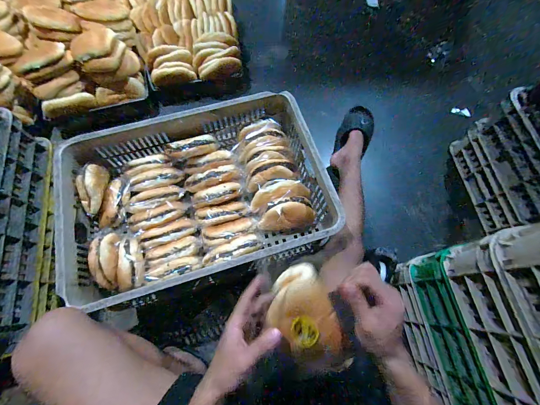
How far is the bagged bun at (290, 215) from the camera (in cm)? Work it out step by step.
Endpoints: (259, 220), (315, 217)
Physical span ≈ 15.0 cm
Span in the image = √((315 − 259)² + (220 − 217)²) = 56 px
Focal length ≈ 250 px
Distance = focal length × physical span / span in the image = 250 × 15.0 / 56 = 67.0 cm
